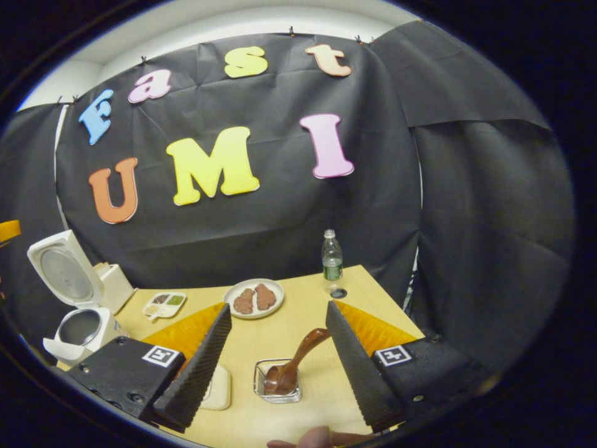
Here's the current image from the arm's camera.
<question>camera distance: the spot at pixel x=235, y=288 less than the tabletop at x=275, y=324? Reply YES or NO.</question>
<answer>NO.</answer>
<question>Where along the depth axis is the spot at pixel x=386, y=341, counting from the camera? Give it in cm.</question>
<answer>Depth: 8.3 cm.</answer>
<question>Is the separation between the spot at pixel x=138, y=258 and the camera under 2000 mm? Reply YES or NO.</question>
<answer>YES.</answer>
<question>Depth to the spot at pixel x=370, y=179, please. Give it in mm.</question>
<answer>Roughly 809 mm from the viewpoint.</answer>
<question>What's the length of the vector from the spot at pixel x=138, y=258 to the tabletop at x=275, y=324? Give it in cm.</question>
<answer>Estimated: 71.0 cm.</answer>
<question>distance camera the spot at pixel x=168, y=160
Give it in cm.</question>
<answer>I'd estimate 67.1 cm.</answer>
